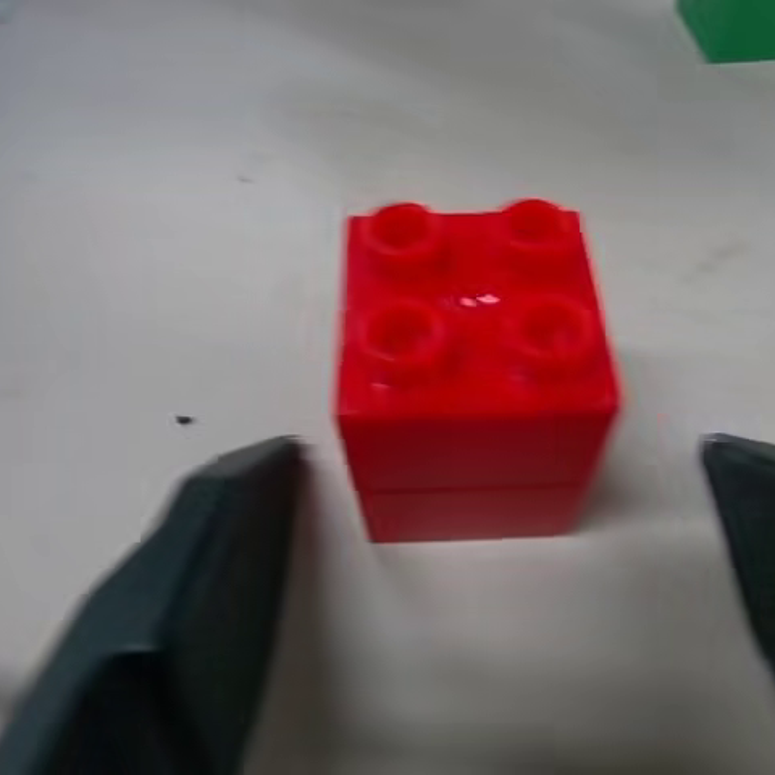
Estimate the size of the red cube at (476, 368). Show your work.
Physical size: about 4.5 cm
Edges: (471, 214), (483, 538)
Size in the image = sqrt((483 - 471)^2 + (538 - 214)^2) = 324 px
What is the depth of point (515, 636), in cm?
8.6
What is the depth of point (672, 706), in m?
0.08
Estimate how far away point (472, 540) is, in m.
0.10
